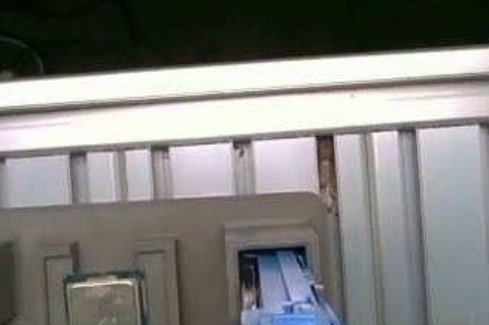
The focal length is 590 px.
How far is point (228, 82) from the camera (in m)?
0.286
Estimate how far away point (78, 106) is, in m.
0.287
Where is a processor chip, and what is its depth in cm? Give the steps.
Pixel: (105, 301)
Opposite edges: (67, 316), (144, 311)
Size in the image = √((144 − 67)² + (316 − 311)²) = 77 px
True size ≈ 3.5 cm
Distance = focal length × true size ÷ size in the image = 590 × 3.5 ÷ 77 = 26.8 cm
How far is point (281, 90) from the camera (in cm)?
28.7
